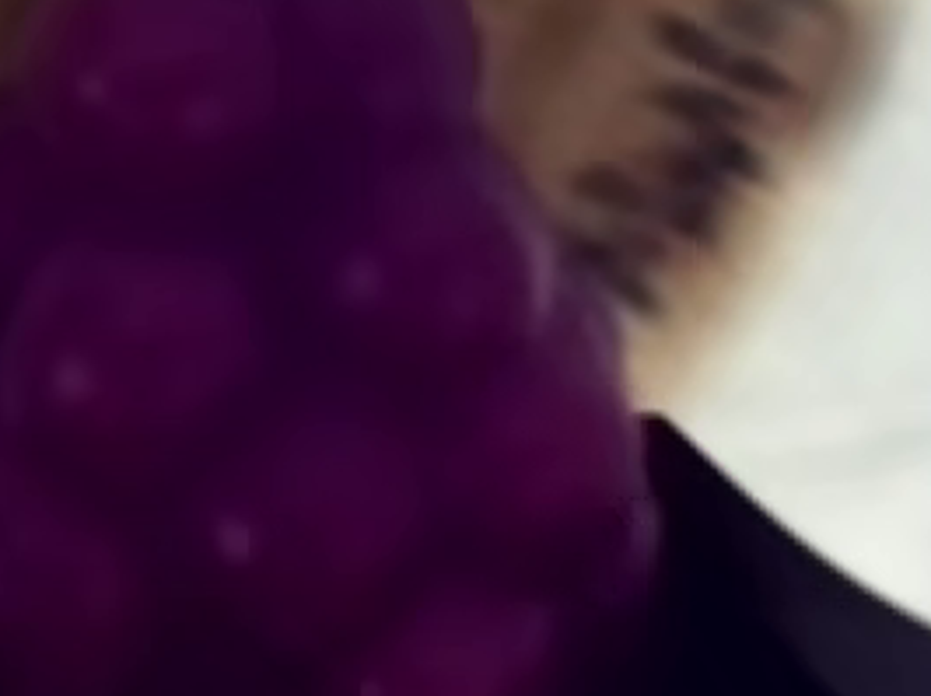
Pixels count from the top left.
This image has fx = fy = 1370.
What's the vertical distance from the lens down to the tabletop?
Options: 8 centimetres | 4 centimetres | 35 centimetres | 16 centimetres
16 centimetres

